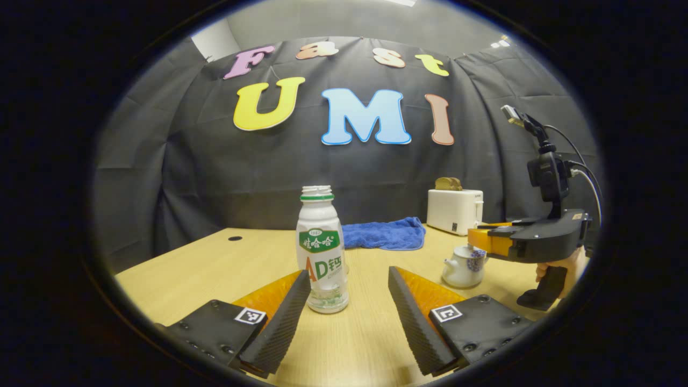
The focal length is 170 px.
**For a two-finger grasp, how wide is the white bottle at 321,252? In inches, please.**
Maybe 2.2 inches.

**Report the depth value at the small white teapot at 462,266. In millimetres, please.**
I'd say 224 millimetres.

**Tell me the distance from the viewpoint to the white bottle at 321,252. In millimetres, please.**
Estimated at 189 millimetres.

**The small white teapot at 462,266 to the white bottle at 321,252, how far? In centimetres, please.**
Looks like 24.2 centimetres.

